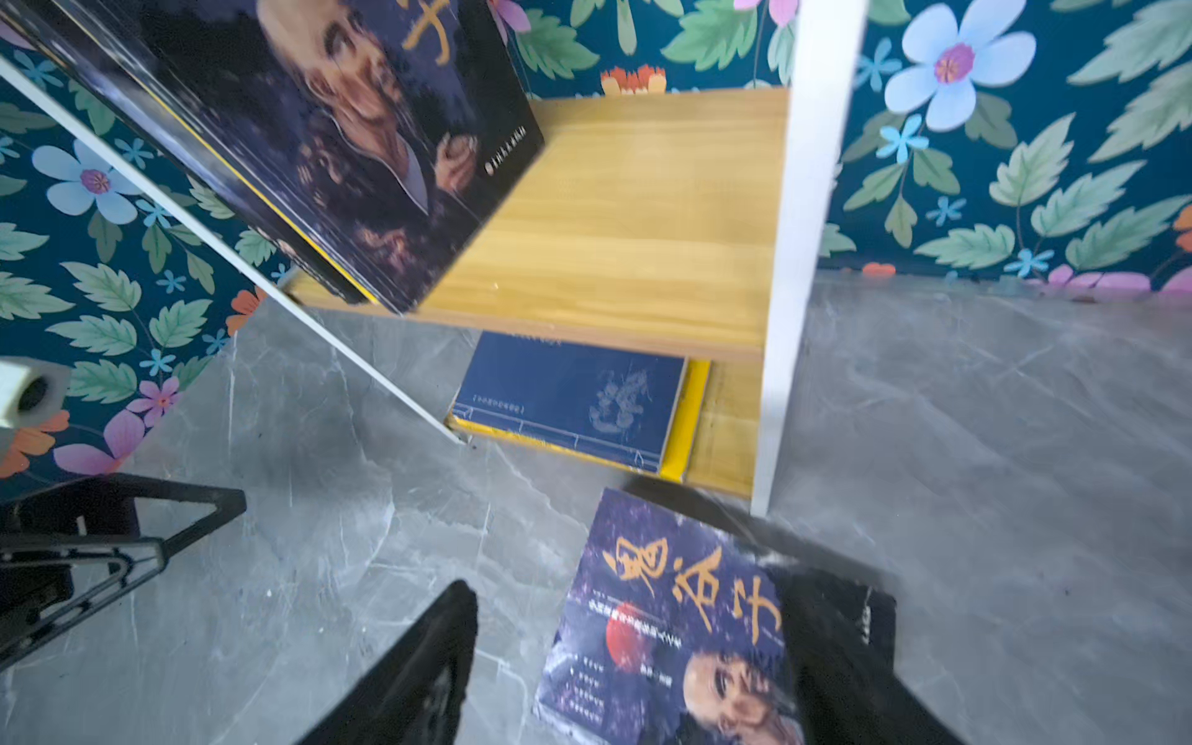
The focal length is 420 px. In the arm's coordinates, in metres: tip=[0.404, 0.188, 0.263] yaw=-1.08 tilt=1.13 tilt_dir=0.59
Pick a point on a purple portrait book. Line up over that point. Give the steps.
Purple portrait book: at (671, 638)
Going straight down, the gripper lands at: (688, 664)
Error right in the picture ≈ -0.009 m
Error up in the picture ≈ 0.014 m
Picture right, in the arm's axes = (cos(yaw), sin(yaw)) = (cos(-1.08), sin(-1.08)) = (0.471, -0.882)
Picture up, in the arm's axes = (-sin(yaw), cos(yaw)) = (0.882, 0.471)
Move = error right × picture right + error up × picture up = -0.009 × (0.471, -0.882) + 0.014 × (0.882, 0.471) = (0.008, 0.015) m
Goal = tip + move = (0.404, 0.188) + (0.008, 0.015) = (0.412, 0.203) m
Distance to move = √(0.008² + 0.015²) = 0.017 m
Lined up before moving (within 0.02 m)? 0.017 < 0.02, so yes
